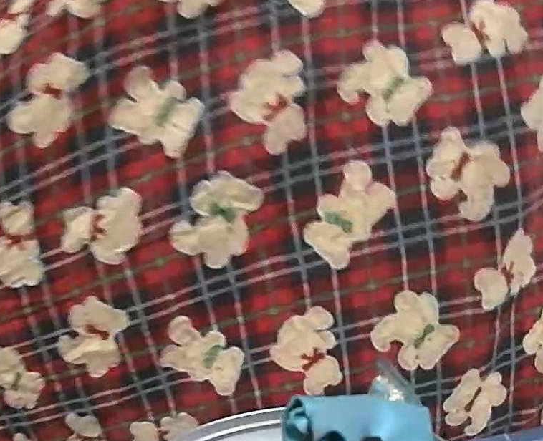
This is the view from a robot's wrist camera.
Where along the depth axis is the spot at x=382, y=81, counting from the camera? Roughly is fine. The spot at x=382, y=81 sits about 35 cm away.
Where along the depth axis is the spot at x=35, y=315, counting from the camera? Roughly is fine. The spot at x=35, y=315 sits about 35 cm away.
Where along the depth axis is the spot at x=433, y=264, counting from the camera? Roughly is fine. The spot at x=433, y=264 sits about 35 cm away.
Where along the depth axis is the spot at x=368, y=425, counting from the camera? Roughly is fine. The spot at x=368, y=425 sits about 11 cm away.
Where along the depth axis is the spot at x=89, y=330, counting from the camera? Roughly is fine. The spot at x=89, y=330 sits about 36 cm away.
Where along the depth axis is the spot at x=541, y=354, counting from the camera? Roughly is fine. The spot at x=541, y=354 sits about 35 cm away.
